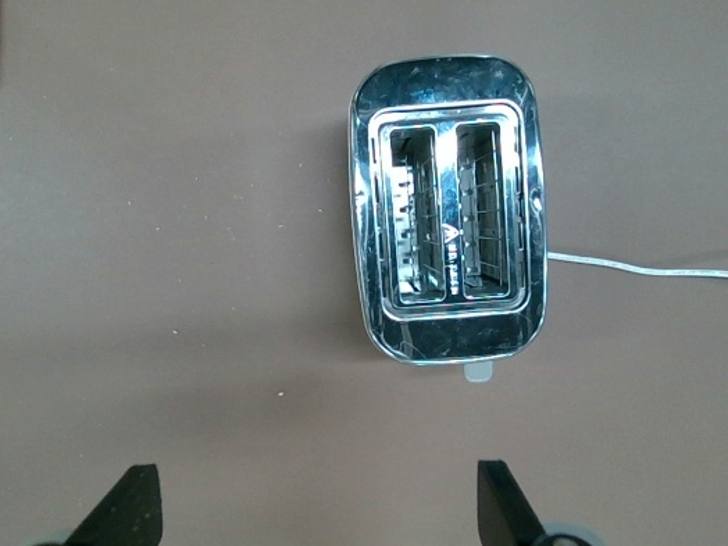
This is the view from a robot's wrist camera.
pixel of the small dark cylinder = Not in view.
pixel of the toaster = x=449, y=207
